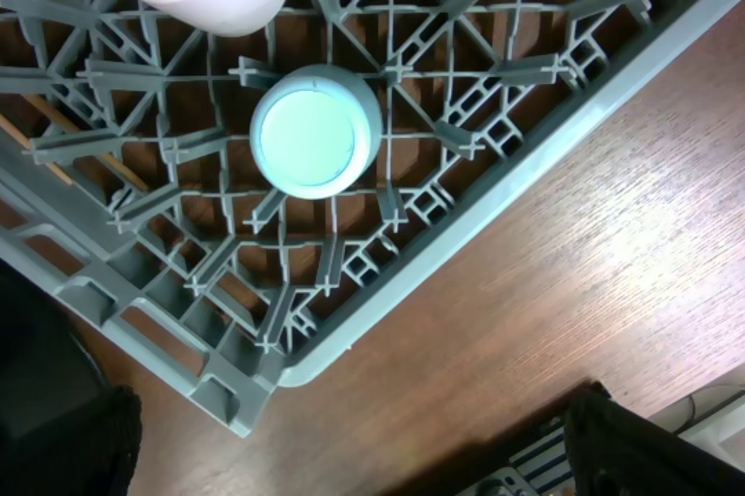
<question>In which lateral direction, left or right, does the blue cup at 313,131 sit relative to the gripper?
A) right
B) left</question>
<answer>B) left</answer>
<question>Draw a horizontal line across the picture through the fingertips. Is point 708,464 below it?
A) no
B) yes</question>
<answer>B) yes</answer>
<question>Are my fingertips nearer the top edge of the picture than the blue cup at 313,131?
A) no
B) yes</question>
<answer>A) no</answer>
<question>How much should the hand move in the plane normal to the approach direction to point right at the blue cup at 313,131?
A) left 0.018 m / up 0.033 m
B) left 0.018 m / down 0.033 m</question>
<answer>A) left 0.018 m / up 0.033 m</answer>
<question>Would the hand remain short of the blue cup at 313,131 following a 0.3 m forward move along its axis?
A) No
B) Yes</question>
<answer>A) No</answer>
